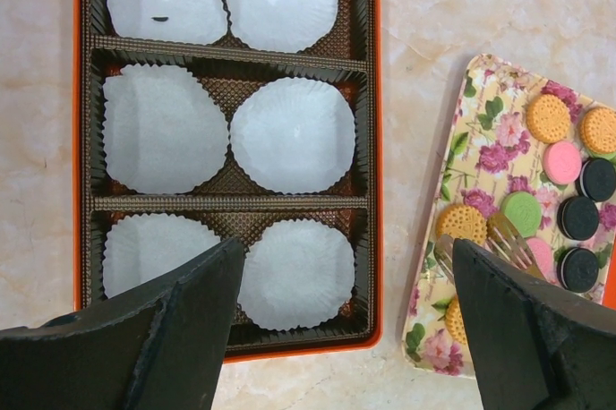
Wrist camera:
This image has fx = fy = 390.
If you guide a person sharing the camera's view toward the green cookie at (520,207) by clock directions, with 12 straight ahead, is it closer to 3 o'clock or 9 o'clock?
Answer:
3 o'clock
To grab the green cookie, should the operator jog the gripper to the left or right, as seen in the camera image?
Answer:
right
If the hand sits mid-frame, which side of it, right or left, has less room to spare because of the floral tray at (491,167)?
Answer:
right
